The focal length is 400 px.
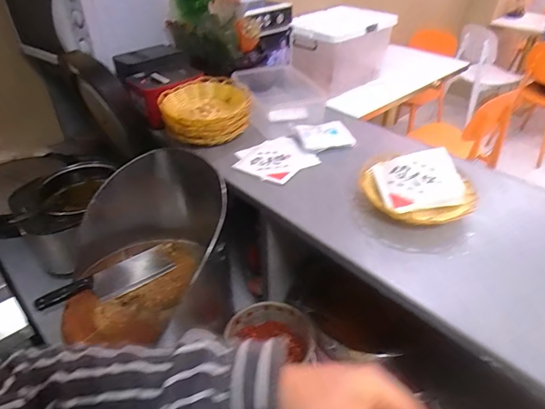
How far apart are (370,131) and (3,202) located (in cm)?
88.1

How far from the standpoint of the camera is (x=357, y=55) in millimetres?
1720

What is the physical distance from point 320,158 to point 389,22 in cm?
116.9

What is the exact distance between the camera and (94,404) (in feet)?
1.114

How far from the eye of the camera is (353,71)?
1799mm

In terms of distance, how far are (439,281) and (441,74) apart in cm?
136.5

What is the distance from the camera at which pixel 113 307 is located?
2.702 feet

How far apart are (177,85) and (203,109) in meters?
0.073

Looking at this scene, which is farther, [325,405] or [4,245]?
[4,245]

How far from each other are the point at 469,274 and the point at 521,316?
11.0 cm

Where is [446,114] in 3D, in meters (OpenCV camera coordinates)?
(1.115, -0.573, 2.564)

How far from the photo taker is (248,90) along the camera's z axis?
2.894 feet

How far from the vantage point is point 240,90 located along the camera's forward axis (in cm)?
86.2

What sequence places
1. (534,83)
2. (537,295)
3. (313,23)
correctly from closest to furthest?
(537,295), (313,23), (534,83)

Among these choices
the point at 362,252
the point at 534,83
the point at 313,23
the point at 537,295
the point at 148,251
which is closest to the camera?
the point at 362,252

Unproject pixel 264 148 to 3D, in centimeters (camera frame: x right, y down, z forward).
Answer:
(-1.6, -11.7, 83.0)

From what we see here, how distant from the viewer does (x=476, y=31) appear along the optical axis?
216.0cm

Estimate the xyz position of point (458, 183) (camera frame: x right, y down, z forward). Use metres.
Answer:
(0.301, -0.033, 0.650)

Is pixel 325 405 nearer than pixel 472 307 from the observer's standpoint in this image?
Yes

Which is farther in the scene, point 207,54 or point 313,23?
point 313,23

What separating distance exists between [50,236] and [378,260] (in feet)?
2.182

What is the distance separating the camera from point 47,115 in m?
1.532

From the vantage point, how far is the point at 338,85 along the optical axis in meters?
1.797
